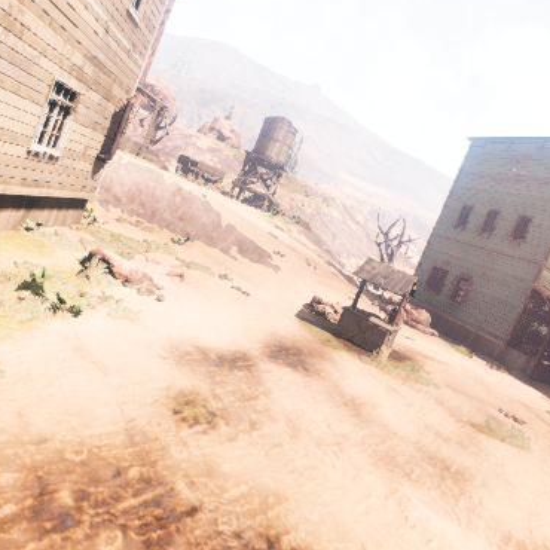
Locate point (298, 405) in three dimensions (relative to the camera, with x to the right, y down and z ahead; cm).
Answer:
(36, 194, 714)

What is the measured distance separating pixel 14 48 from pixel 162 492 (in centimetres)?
751

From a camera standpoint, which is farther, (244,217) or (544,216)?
(244,217)

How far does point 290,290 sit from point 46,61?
11.5 metres

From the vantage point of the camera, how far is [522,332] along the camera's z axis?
72.1 ft

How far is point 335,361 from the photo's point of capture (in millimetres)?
10499

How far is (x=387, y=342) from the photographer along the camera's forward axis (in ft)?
43.7

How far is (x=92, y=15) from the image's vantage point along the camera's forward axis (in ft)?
32.6

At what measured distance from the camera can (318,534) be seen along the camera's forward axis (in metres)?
4.31

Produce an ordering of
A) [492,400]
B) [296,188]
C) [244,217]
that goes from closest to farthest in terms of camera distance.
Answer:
[492,400] < [244,217] < [296,188]

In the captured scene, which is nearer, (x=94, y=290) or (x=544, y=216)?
(x=94, y=290)

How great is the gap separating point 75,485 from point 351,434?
4.11 metres

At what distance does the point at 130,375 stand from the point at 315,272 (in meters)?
17.8

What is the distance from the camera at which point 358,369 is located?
10.6 m

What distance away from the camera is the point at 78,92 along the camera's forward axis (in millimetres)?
10690

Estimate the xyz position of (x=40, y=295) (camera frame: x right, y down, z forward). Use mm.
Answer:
(-3390, 286, 7084)

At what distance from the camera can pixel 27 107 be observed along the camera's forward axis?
8989 millimetres

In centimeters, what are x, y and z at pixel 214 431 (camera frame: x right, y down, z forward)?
(-66, 176, 541)

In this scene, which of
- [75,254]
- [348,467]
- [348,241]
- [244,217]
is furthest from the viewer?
[348,241]

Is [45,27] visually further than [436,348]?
No

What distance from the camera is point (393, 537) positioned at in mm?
4708

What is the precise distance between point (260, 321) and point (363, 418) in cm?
430

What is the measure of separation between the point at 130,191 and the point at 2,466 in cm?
1747
